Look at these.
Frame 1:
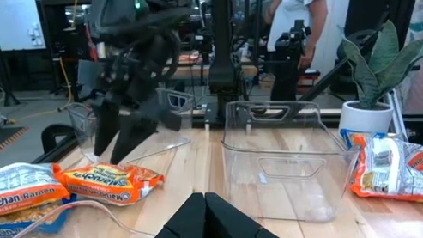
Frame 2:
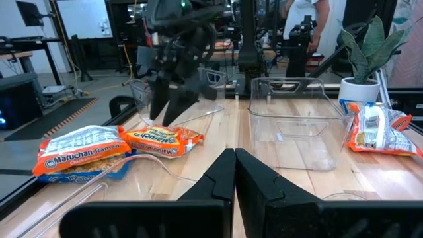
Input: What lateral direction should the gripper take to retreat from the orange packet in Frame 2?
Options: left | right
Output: left
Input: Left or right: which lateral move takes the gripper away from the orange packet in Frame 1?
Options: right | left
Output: left
